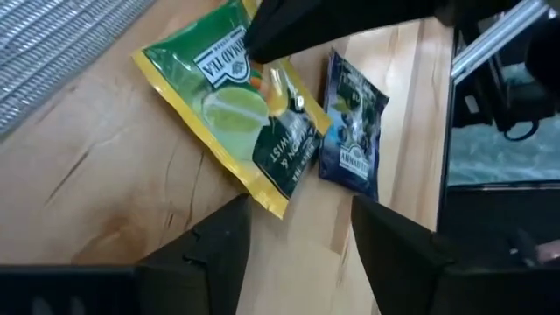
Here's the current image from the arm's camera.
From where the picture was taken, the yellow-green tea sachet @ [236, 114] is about 11 cm away.
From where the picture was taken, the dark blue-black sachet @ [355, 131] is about 16 cm away.
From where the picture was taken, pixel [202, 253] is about 6 cm away.
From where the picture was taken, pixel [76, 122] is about 7 cm away.
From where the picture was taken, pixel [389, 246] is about 8 cm away.
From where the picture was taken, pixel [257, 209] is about 11 cm away.
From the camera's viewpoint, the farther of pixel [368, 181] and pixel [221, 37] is pixel [368, 181].
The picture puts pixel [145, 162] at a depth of 8 cm.
